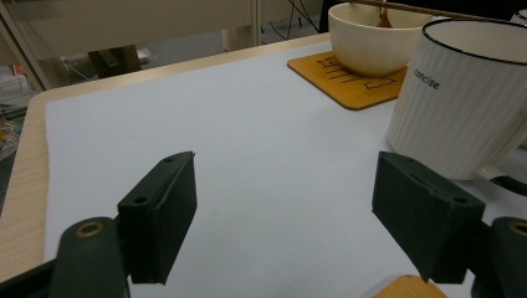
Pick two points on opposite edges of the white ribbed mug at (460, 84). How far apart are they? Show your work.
Actual span: about 12.2 cm
Edges: (453, 178), (466, 20)
Span in pixels = sqrt((466 - 453)^2 + (178 - 20)^2) = 159 px
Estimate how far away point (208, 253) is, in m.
0.164
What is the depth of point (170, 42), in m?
2.357
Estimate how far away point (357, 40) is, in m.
0.294
